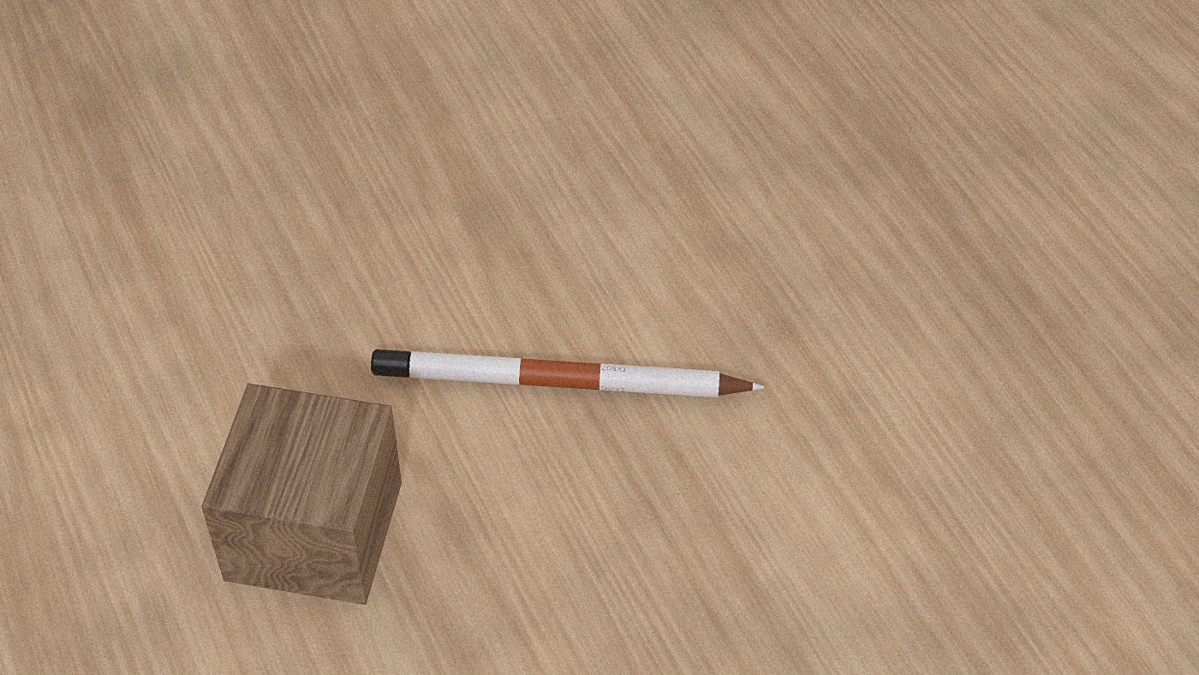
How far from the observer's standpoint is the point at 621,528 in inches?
24.49

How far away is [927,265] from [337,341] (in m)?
0.230

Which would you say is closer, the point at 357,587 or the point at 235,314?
the point at 357,587

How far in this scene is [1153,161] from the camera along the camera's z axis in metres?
0.734

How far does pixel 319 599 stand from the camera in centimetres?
60.3

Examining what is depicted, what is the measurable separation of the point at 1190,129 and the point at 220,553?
434 mm

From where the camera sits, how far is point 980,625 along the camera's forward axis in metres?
0.601

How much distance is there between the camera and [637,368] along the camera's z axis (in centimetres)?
65.3

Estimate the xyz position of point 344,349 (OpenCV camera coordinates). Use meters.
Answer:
(-0.095, 0.004, 0.668)

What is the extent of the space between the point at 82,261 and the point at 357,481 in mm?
187

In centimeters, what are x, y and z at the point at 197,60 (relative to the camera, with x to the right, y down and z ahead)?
(-17.2, -11.8, 76.1)

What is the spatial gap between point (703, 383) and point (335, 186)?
17.7 cm

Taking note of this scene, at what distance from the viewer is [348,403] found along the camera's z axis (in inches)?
23.30

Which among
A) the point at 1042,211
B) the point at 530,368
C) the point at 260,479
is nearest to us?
the point at 260,479

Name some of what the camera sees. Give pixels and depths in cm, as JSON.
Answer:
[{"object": "pen", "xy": [557, 373], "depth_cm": 65.2}]

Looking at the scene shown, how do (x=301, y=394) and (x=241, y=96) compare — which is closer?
(x=301, y=394)

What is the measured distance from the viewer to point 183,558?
24.09 inches

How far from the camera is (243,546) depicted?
22.96 inches
